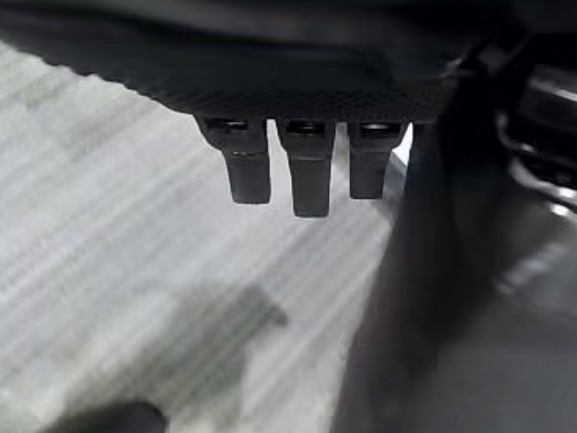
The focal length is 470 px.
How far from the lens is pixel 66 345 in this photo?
57.7 centimetres

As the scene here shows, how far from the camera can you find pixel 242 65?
0.213 feet

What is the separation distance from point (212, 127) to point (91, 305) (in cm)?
52.6

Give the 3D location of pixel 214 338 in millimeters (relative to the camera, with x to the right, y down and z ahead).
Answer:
(-89, 149, 616)

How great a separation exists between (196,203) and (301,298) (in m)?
0.186

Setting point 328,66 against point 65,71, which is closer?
point 328,66

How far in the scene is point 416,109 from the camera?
0.241 ft

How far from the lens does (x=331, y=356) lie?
647mm

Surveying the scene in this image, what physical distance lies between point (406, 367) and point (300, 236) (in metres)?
0.601

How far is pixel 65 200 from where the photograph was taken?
0.611 metres

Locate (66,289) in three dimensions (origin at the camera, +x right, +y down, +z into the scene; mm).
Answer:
(-245, 81, 588)

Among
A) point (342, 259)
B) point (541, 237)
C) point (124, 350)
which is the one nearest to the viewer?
point (541, 237)

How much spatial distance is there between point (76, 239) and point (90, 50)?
0.581 metres

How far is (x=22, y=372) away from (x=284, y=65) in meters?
0.599

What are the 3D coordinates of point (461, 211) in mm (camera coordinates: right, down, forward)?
(22, -1, 59)

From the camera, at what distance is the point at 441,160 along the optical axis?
0.062 meters

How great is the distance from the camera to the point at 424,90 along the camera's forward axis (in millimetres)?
66

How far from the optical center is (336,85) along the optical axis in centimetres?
6.9

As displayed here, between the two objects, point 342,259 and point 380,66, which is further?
point 342,259

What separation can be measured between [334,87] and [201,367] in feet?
1.909

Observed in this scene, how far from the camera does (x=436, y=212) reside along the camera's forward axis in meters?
0.062

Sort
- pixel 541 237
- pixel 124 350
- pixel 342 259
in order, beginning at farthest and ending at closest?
pixel 342 259
pixel 124 350
pixel 541 237

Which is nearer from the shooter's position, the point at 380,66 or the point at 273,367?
the point at 380,66
